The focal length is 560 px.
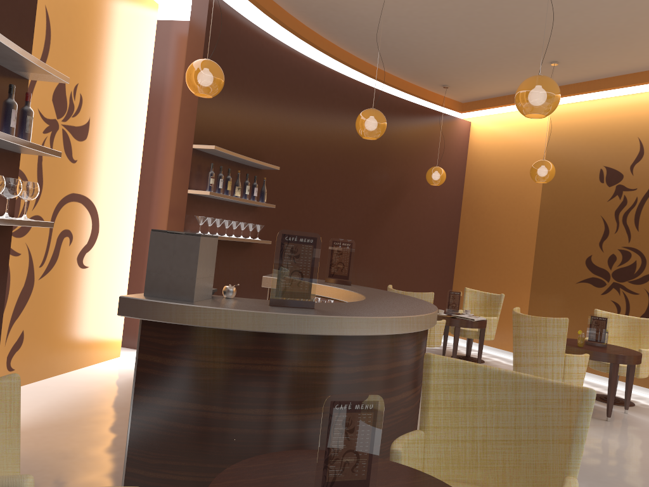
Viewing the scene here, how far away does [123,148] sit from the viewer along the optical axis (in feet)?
18.7

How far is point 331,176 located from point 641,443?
4.73 metres

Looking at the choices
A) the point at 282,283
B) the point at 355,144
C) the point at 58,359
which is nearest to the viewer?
the point at 282,283

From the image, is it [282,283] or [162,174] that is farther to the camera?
[162,174]

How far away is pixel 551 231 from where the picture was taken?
27.1ft

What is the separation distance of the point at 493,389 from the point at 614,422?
3897 mm

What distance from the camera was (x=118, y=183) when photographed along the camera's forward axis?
18.6ft

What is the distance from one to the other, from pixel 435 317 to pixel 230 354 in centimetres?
148

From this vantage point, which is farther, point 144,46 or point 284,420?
point 144,46

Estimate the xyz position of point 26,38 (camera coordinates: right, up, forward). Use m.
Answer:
(-1.75, 1.21, 3.31)

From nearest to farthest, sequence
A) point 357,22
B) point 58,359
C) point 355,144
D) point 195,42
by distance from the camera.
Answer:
point 58,359
point 195,42
point 357,22
point 355,144

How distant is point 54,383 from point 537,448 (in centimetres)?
406

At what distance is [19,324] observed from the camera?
4.58m

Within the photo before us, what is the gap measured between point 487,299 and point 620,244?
1.95m

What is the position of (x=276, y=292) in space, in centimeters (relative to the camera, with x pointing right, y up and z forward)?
(-26, -26, 301)

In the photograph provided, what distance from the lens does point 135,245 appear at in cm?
648

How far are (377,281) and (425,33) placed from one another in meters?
3.68

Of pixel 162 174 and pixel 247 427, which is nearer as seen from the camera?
pixel 247 427

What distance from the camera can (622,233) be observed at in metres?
7.43

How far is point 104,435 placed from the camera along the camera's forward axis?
382 centimetres

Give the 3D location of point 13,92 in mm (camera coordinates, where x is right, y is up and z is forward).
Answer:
(-1670, 812, 3020)

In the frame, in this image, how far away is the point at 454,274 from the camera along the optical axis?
9.70 m

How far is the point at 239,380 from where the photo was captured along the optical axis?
278 cm
